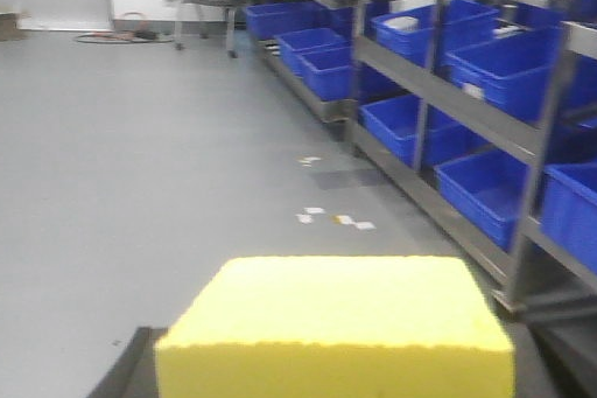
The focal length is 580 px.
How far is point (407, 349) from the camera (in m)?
0.080
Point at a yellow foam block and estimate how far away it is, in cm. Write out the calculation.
Pixel: (334, 343)
Edges: (157, 381), (513, 381)
Size in pixels = 513 - 157 = 356 px
Actual size ≈ 5.0 cm
Distance = focal length * actual size / size in pixels = 580 * 5.0 / 356 = 8.1 cm
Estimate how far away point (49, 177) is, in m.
2.357
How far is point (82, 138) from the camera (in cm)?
272.5
